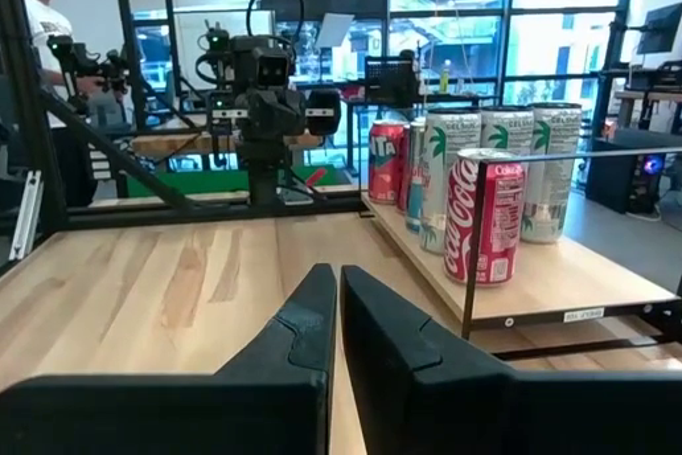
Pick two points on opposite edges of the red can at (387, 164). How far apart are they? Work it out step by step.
Real span ~ 12.1 cm
Opposite edges: (387, 121), (387, 203)
Span in the image = 203 - 121 = 82 px
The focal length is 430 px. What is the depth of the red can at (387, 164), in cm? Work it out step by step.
Depth = focal length * real span / span in the image = 430 * 12.1 / 82 = 63.5 cm
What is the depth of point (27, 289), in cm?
48.4
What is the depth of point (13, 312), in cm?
43.7
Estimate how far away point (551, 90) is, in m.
3.82
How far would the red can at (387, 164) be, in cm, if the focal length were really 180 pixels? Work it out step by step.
Depth = focal length * real span / span in the image = 180 * 12.1 / 82 = 26.6 cm
